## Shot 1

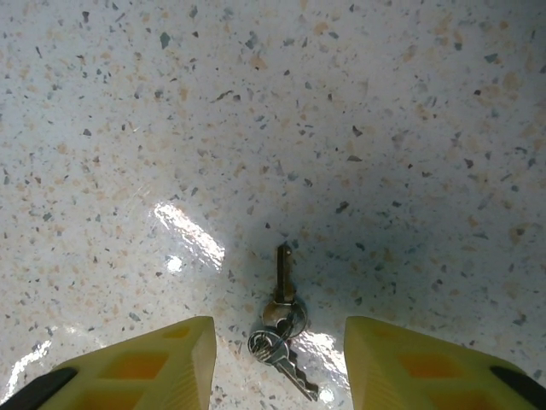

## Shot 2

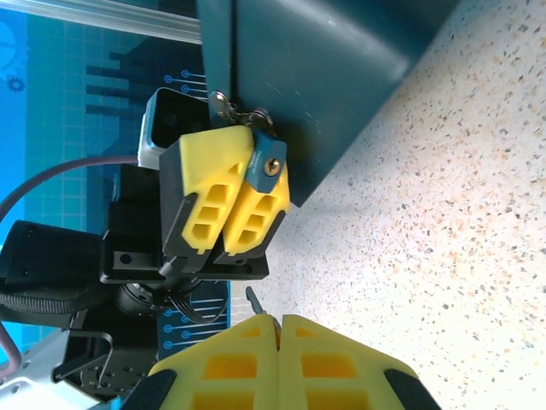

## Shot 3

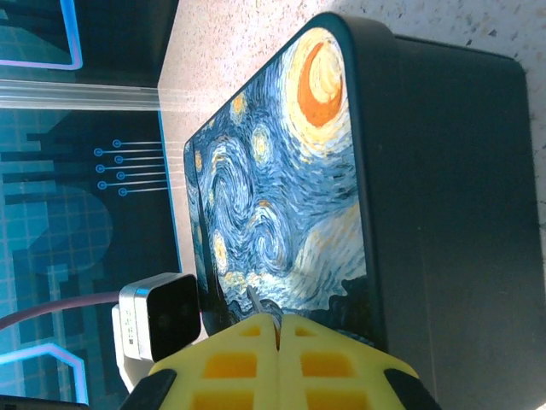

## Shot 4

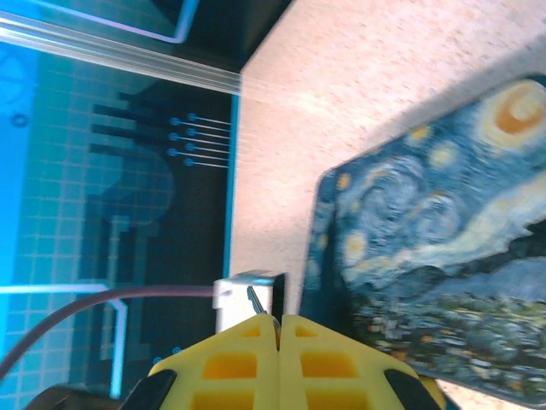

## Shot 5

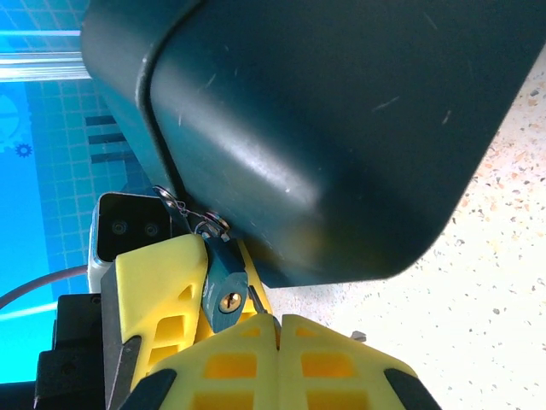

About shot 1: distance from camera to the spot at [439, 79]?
8.7 cm.
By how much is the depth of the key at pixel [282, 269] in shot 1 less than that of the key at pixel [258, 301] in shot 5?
2.5 cm.
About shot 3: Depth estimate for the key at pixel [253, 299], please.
14.0 cm.
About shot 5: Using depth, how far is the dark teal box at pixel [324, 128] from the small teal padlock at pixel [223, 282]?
6.9 cm.
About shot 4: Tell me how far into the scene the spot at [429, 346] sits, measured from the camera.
16.6 cm.
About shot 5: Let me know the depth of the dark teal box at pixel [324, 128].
5.5 cm.
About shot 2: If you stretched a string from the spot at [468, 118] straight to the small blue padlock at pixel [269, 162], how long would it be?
13.2 cm.
